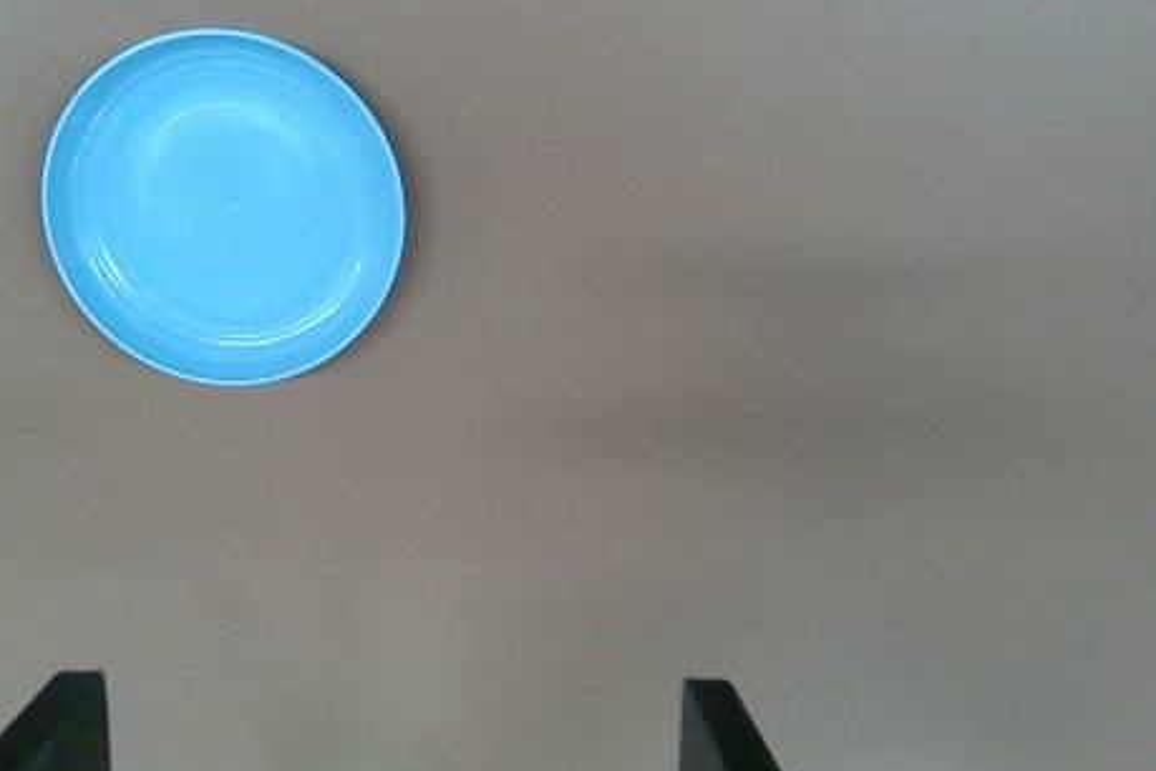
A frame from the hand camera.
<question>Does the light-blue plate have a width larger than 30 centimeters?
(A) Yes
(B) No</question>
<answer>B</answer>
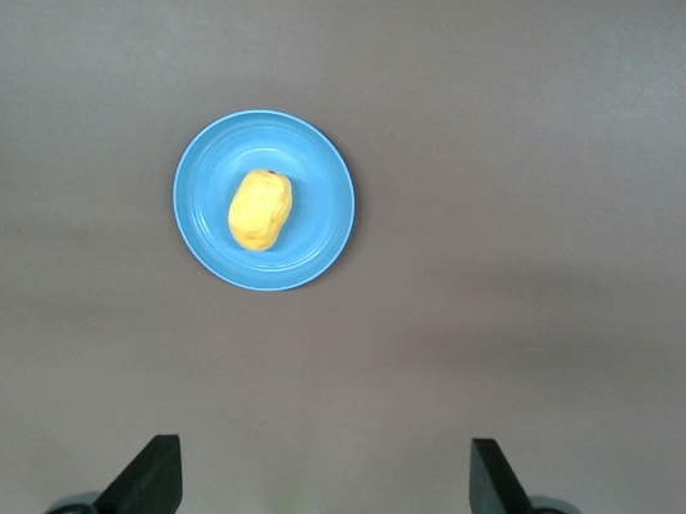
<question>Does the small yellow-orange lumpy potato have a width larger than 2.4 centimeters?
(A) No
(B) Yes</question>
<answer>B</answer>
